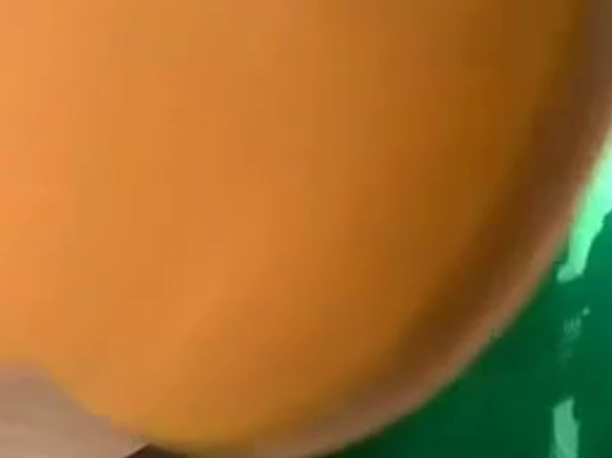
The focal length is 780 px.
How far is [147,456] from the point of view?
87mm

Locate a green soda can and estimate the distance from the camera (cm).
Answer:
(538, 430), 7.7 cm

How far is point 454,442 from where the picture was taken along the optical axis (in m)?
0.08

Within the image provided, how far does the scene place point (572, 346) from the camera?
0.07m

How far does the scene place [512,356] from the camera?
3.00 inches

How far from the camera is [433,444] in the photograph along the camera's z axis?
79 millimetres

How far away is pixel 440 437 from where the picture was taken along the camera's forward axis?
3.10 inches
